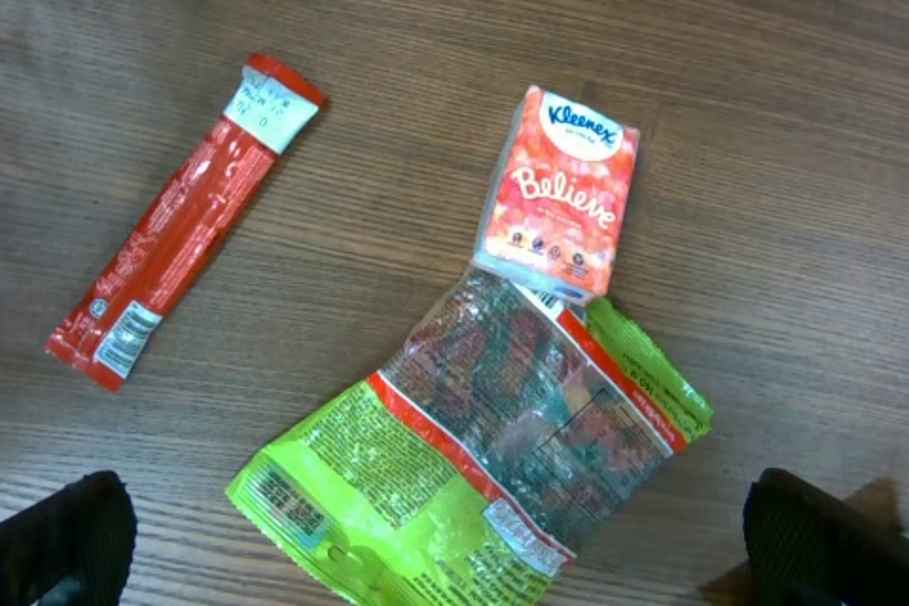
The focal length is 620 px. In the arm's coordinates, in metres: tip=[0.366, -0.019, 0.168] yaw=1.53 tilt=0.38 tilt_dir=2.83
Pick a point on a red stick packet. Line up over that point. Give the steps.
Red stick packet: pixel (97, 339)
Going straight down, the gripper lands at: (398, 327)
Error right in the image ~ -0.123 m
Error up in the image ~ -0.003 m
Image right, in the arm's axes = (cos(yaw), sin(yaw)) = (cos(1.53), sin(1.53)) = (0.041, 0.999)
Image up, in the arm's axes = (-sin(yaw), cos(yaw)) = (-0.999, 0.041)
Move = error right * image right + error up * image up = -0.123 * (0.041, 0.999) + (-0.003) * (-0.999, 0.041) = (-0.002, -0.123) m
New position = tip + move = (0.366, -0.019) + (-0.002, -0.123) = (0.364, -0.142) m
Distance to move = sqrt((-0.002)**2 + (-0.123)**2) = 0.123 m
Lined up before the move (within 0.02 m)? 0.123 >= 0.02, so no
